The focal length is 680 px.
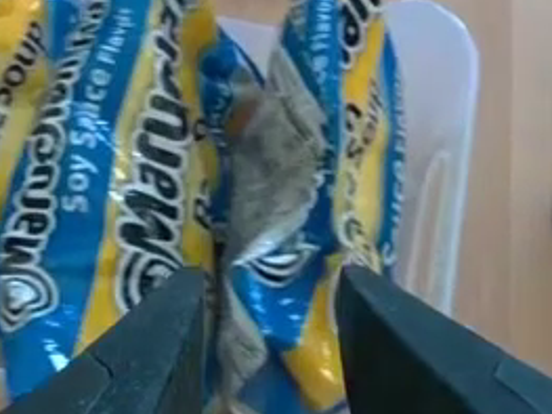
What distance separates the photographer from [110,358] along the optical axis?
7.2 centimetres

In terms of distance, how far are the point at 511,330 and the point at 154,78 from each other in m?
0.159

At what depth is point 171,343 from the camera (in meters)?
0.077

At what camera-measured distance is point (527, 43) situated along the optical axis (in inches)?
12.16

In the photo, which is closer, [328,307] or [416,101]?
[328,307]

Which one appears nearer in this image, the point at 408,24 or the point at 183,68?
the point at 183,68

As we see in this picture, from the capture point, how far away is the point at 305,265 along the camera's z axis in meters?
0.136

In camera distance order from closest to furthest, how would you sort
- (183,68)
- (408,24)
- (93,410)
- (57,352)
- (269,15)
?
(93,410) < (57,352) < (183,68) < (408,24) < (269,15)

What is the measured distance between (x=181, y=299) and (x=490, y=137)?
220 millimetres

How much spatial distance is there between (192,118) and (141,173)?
32 millimetres

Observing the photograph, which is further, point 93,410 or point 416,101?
point 416,101

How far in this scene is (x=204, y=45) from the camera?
7.37 inches

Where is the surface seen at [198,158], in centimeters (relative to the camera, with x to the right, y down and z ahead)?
(-1.9, -1.2, 16.2)

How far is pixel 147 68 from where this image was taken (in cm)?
15.4

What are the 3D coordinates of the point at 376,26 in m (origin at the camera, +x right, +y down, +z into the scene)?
(0.027, -0.049, 0.184)

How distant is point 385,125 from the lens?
0.632 ft

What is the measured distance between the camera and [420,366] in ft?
0.249

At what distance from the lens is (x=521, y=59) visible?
0.997 feet

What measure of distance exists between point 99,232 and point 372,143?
0.082 m

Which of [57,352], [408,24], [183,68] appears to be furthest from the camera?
[408,24]

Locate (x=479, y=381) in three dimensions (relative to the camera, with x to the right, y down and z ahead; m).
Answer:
(0.020, 0.017, 0.071)

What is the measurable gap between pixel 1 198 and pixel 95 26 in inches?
2.01
